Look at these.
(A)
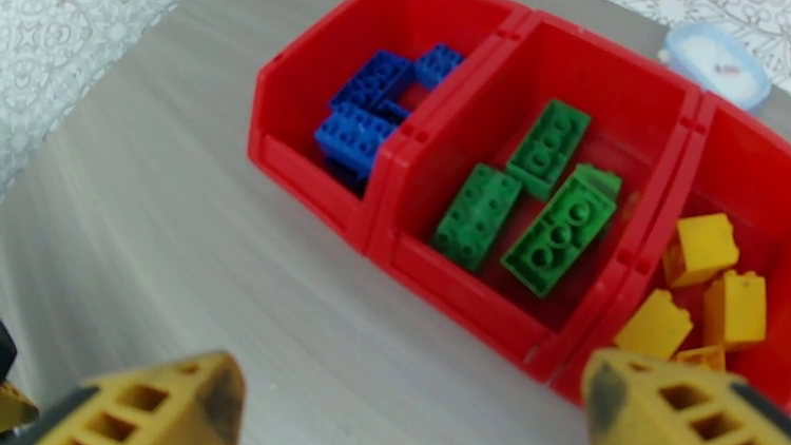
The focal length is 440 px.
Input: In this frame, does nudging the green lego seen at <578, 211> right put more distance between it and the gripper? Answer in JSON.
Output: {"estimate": true}
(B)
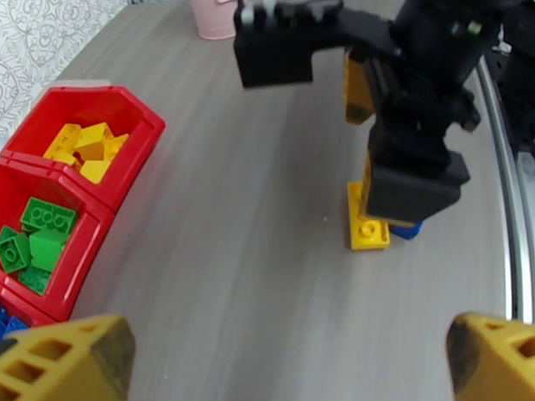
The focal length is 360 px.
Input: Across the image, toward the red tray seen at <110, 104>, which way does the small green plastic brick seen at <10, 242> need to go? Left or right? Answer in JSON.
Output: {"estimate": "right"}
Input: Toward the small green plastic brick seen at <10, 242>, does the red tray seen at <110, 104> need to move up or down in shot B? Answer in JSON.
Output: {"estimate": "down"}
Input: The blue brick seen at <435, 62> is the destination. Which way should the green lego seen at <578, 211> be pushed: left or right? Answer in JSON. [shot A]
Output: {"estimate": "left"}
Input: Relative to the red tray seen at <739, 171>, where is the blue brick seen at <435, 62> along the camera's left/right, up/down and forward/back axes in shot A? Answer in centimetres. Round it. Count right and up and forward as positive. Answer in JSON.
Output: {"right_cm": -19, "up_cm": 8, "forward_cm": 11}
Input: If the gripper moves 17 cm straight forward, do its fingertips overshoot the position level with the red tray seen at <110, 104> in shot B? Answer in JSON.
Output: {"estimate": false}
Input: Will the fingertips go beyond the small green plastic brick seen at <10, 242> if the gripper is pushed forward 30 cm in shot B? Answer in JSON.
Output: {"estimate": true}
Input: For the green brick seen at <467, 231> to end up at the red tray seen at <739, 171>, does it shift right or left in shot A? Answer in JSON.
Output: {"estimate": "right"}
